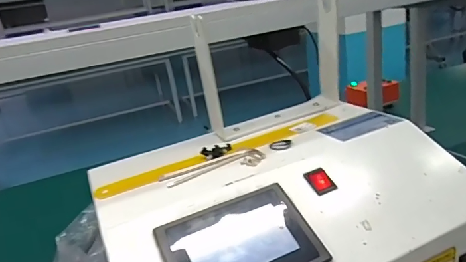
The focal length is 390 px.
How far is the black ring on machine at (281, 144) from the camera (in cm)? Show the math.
Opposite edges: (269, 147), (292, 143)
Physical span ≈ 3.0 cm
Apparent span = √((292 - 269)² + (147 - 143)²) = 23 px
Distance = focal length × physical span / apparent span = 390 × 3.0 / 23 = 50.9 cm
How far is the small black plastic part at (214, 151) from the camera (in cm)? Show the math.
Opposite edges: (201, 154), (231, 147)
Physical span ≈ 4.0 cm
Apparent span = √((231 - 201)² + (154 - 147)²) = 31 px
Distance = focal length × physical span / apparent span = 390 × 4.0 / 31 = 50.3 cm
